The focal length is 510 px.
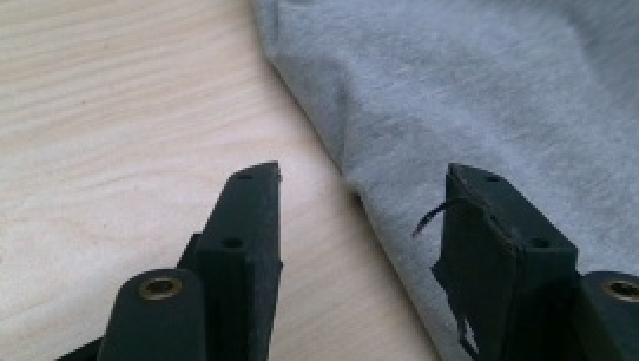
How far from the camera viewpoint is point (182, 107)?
0.611 feet

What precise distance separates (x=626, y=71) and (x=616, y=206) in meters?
0.074

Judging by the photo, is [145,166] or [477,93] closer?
[145,166]

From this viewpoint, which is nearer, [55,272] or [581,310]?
[581,310]

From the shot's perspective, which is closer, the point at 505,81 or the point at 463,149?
the point at 463,149

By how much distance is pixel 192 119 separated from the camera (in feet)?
0.605

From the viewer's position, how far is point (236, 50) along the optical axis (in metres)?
0.204

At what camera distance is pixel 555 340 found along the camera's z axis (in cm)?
7.9

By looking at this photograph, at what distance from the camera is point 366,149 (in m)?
0.181

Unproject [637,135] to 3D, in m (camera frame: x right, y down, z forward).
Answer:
(0.135, -0.019, 0.216)

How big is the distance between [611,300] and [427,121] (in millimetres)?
126

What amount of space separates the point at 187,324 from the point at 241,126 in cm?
13.0

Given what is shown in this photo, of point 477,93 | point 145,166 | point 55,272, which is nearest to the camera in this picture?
point 55,272

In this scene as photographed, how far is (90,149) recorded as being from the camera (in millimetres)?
172

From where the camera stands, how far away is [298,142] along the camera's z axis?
0.186 metres

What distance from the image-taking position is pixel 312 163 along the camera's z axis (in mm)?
183

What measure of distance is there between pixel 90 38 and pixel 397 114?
120 mm

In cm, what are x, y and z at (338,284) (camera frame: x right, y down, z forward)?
(0.6, 3.3, 16.2)

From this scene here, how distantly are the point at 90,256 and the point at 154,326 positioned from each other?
10.5cm

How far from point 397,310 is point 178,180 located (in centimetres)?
8.3

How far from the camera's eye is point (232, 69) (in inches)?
7.83

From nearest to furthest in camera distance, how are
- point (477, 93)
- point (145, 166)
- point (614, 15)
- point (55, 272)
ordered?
point (55, 272) → point (145, 166) → point (477, 93) → point (614, 15)

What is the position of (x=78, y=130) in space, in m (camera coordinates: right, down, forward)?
(-0.082, -0.017, 0.175)
